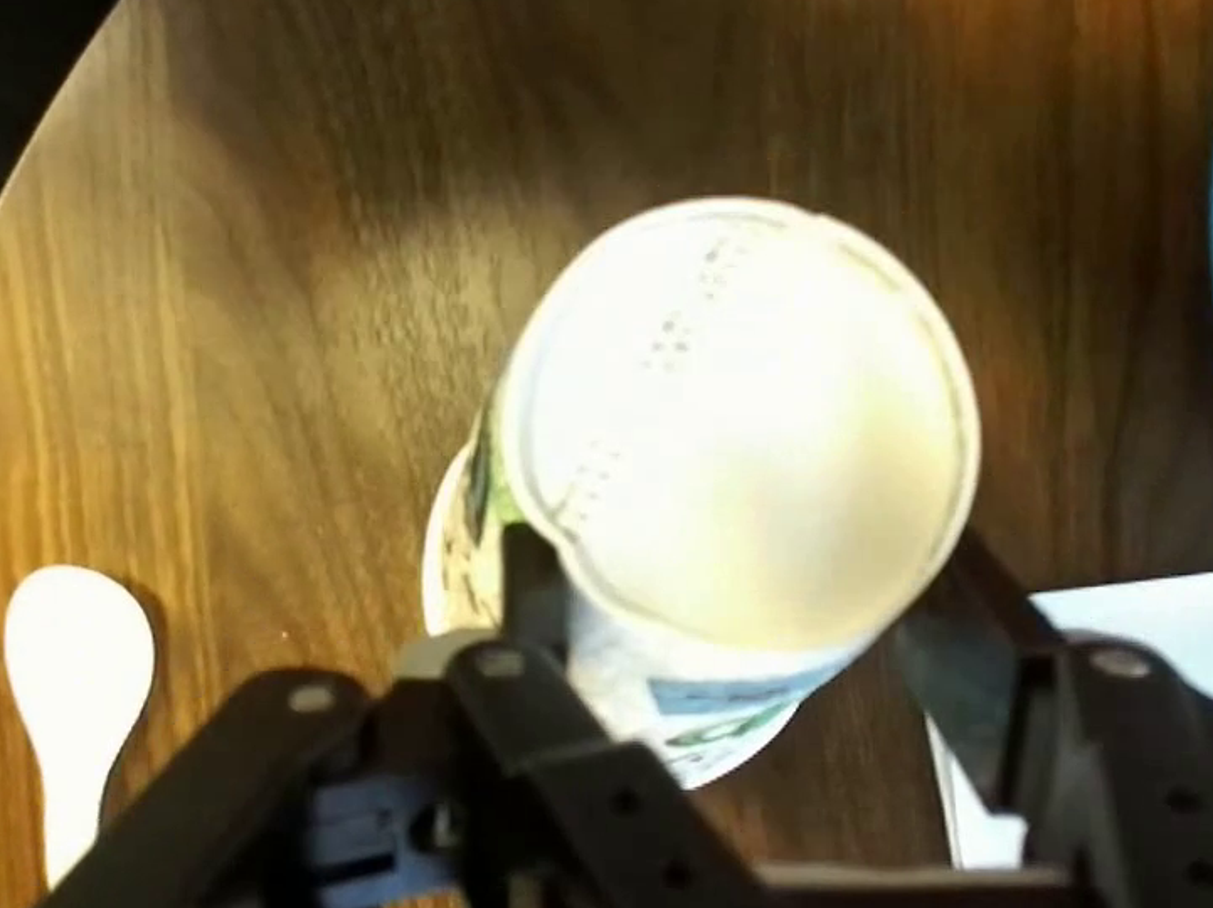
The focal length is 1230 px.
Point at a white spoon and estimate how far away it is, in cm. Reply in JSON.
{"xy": [74, 617], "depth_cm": 29.9}
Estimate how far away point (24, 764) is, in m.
0.314
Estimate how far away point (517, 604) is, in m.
0.142
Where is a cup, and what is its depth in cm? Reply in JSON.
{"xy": [725, 429], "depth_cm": 15.8}
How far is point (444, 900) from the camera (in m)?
0.306
